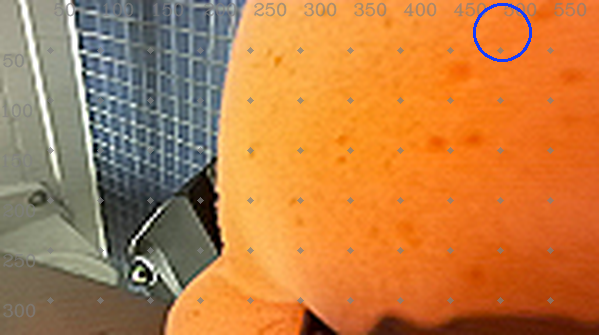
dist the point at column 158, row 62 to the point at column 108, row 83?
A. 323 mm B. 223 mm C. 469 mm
B
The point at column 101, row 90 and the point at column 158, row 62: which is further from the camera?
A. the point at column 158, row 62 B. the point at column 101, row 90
B
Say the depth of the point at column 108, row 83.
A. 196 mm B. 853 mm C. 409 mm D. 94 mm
B
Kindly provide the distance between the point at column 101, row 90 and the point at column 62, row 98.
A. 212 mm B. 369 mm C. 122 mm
C
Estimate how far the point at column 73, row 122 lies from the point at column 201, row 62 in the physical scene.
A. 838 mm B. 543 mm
B
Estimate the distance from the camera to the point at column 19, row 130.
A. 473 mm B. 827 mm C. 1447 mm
B
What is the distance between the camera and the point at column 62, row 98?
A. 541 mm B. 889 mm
B
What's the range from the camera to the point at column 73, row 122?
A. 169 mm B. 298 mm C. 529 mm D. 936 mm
D
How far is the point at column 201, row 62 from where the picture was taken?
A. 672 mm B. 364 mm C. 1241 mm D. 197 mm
A
